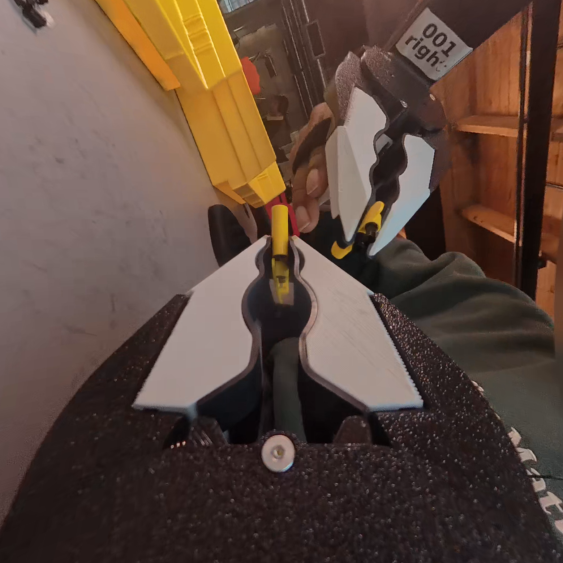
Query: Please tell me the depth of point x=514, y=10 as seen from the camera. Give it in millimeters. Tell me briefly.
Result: About 147mm from the camera.
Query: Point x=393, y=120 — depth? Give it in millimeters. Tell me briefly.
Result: Depth: 184mm.
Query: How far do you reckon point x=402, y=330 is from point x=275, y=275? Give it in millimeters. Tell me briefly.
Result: My estimate is 66mm.
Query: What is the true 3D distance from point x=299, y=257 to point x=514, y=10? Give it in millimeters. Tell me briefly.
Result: About 181mm apart.
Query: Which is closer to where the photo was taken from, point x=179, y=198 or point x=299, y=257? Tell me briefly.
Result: Point x=299, y=257, by the look of it.
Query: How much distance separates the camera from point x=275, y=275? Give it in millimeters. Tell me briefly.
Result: It's 136mm away.
